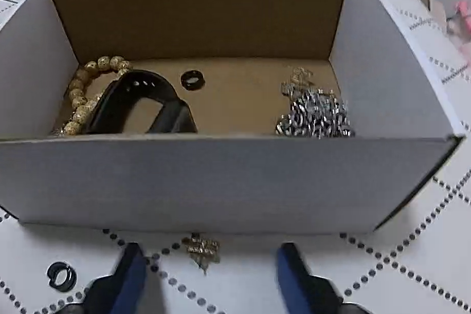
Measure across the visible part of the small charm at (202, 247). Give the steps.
Real size ≈ 1.6 cm
Edges: (191, 234), (215, 263)
Apparent size = √((215 − 191)² + (263 − 234)²) = 38 px
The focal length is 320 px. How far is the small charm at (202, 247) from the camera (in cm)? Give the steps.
Distance from the camera = focal length × real size / apparent size = 320 × 1.6 / 38 = 13.5 cm
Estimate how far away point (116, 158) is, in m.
0.08
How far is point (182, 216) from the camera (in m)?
0.12
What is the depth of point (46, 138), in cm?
7.8
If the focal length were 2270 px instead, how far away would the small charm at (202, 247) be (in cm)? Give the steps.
Distance from the camera = focal length × real size / apparent size = 2270 × 1.6 / 38 = 95.6 cm
